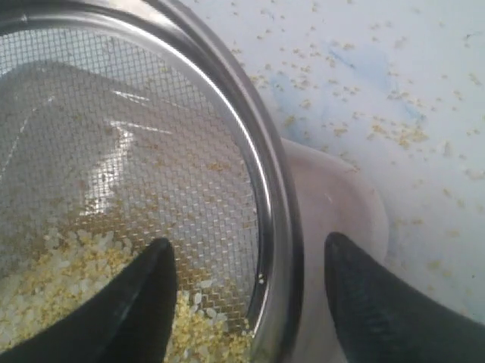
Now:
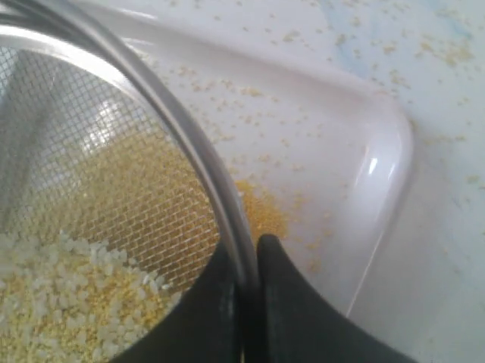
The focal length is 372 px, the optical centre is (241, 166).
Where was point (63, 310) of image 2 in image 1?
out of view
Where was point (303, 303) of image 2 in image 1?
on the gripper
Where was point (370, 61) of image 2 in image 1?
[322, 143]
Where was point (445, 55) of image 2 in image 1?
[397, 137]
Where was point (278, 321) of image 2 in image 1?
on the gripper
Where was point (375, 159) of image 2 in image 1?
hidden
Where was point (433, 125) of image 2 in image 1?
[389, 208]
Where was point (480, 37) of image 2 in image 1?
[432, 119]
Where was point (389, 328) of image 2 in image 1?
out of view
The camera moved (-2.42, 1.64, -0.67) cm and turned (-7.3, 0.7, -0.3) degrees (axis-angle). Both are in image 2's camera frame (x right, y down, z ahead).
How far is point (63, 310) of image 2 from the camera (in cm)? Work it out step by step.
Match in image 1: out of view, so can't triangulate
Depth: about 15.2 cm
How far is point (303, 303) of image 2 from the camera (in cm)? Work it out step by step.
Match in image 1: it moves with the camera, so can't triangulate
Depth: about 7.8 cm
